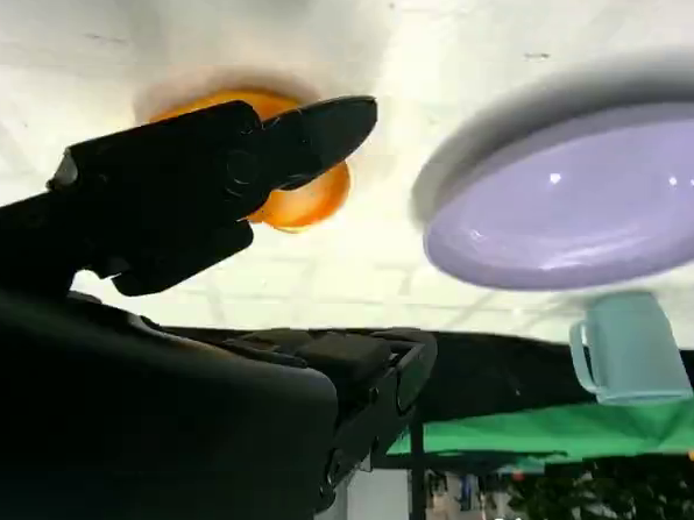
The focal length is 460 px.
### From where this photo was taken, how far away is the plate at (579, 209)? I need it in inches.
11.5

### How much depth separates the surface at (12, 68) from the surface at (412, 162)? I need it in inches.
2.4

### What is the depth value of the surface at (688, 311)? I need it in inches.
19.4

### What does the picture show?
A black robot gripper is over an orange object on a pale surface, with a light purple oval dish and a light blue-green mug nearby.

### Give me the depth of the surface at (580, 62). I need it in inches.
7.6

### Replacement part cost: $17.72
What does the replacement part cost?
$17.72

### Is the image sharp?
No, it looks somewhat soft and blurry, with a very bright tabletop.

